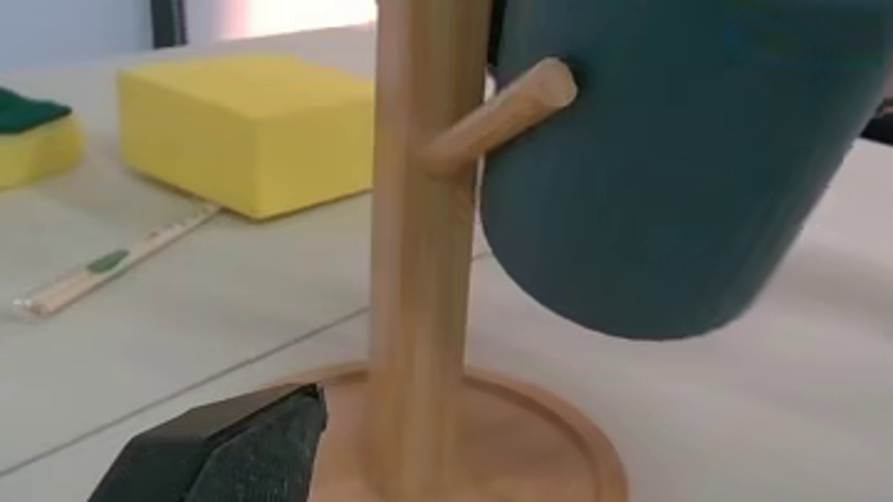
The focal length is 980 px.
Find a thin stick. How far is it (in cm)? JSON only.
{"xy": [547, 85], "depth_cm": 18.7}
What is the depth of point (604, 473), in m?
0.293
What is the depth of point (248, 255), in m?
0.425
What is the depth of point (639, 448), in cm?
32.9
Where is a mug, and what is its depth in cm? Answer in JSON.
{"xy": [723, 72], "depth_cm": 17.5}
